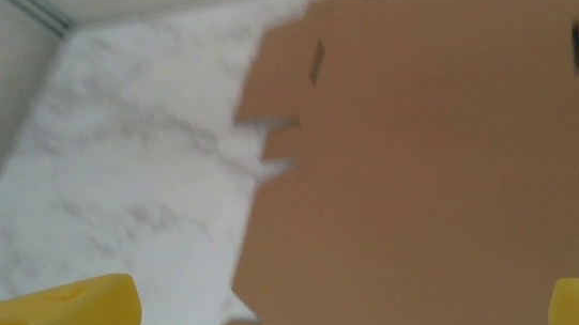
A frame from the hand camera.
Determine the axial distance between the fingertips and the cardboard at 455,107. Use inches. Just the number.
13.4
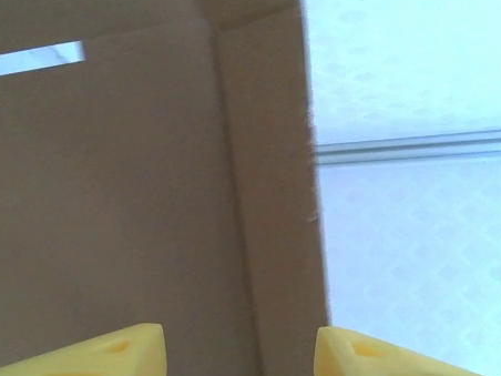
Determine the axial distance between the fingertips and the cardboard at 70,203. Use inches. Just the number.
3.5
